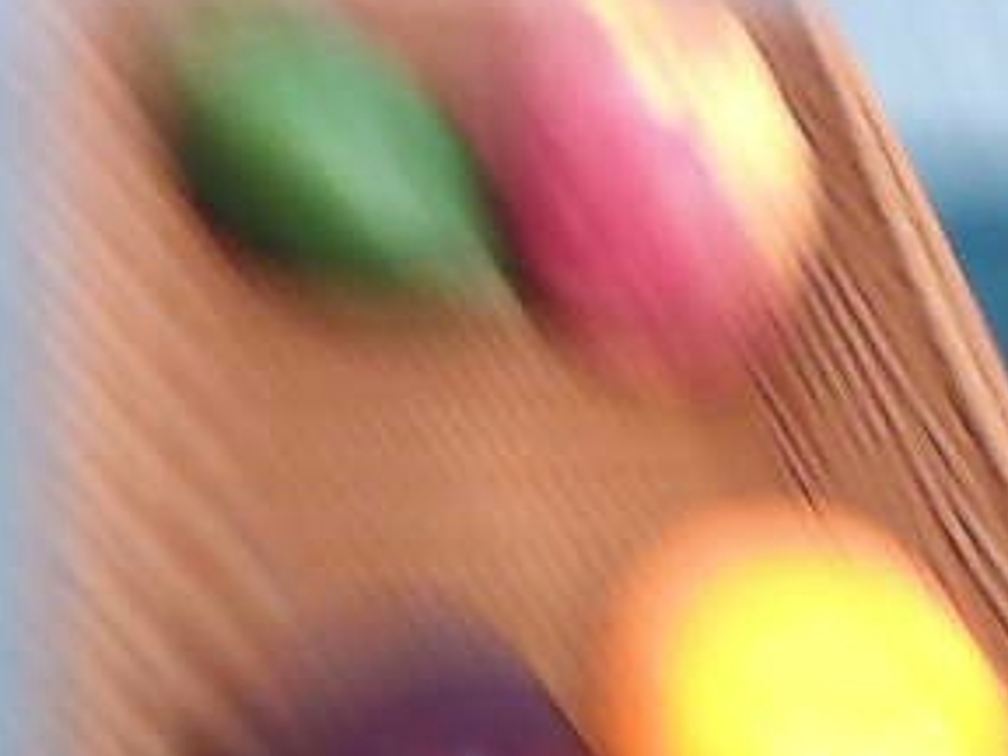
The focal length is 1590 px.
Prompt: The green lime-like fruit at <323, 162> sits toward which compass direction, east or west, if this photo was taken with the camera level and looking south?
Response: east

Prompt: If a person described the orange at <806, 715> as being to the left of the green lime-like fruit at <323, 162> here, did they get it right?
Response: no

